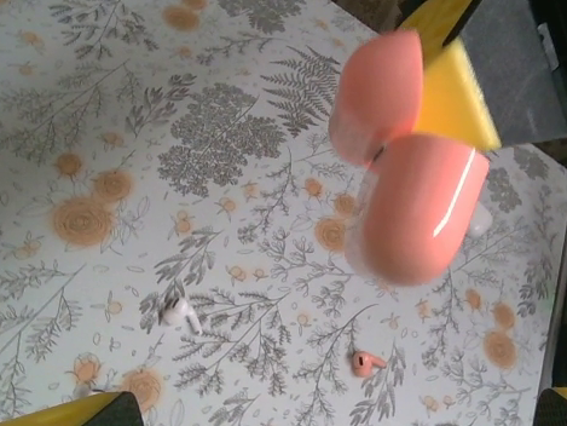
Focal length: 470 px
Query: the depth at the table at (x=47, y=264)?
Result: 36.3 centimeters
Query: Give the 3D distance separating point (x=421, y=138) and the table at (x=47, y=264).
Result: 34.2 centimeters
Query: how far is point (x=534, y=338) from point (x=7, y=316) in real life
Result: 47.6 centimeters
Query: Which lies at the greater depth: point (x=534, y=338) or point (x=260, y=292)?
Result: point (x=534, y=338)
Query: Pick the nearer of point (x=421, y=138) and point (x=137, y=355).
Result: point (x=421, y=138)
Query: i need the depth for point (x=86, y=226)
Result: 38.8 centimeters
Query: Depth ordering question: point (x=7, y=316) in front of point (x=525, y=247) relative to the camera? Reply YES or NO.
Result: YES
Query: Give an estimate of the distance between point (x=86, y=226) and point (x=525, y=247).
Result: 46.8 centimeters
